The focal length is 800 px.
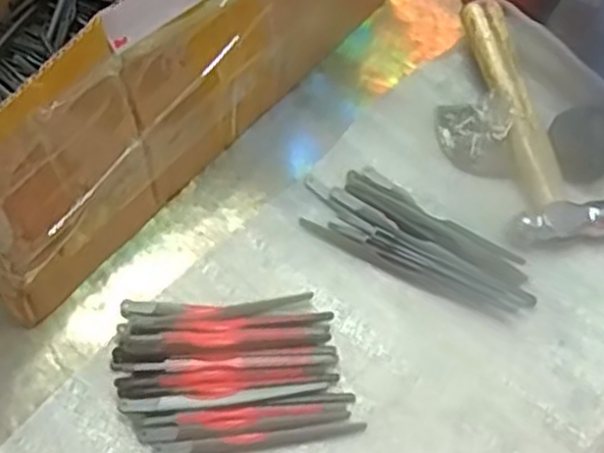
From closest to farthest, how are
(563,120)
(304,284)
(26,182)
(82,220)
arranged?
1. (26,182)
2. (82,220)
3. (304,284)
4. (563,120)

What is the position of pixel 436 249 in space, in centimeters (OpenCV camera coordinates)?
(7.1, 1.1, 45.2)

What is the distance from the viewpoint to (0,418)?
38.9cm

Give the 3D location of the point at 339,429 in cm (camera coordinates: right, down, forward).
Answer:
(1.6, 9.8, 40.9)

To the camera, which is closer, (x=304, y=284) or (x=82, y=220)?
(x=82, y=220)

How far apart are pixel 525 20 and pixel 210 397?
29.7cm

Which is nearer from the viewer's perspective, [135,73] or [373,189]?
[135,73]

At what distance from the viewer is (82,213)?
14.88 inches

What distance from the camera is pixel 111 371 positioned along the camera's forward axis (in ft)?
1.326

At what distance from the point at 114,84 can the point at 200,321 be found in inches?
5.21

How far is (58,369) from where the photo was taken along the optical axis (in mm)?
404

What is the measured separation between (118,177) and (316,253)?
4.79 inches

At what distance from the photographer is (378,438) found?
0.411 metres

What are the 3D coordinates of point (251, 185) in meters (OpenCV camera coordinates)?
(-0.030, -0.024, 0.465)

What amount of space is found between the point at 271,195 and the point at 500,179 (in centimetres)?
13.3

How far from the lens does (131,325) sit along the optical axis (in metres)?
0.410

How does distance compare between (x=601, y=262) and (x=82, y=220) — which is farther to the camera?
(x=601, y=262)

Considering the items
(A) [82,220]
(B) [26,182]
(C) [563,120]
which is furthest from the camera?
(C) [563,120]

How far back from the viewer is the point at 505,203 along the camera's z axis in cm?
47.9

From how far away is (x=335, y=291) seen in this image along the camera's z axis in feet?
1.444

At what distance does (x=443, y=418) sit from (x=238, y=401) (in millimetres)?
101

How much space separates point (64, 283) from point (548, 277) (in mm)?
257

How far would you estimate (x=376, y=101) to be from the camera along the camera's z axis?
0.500 metres
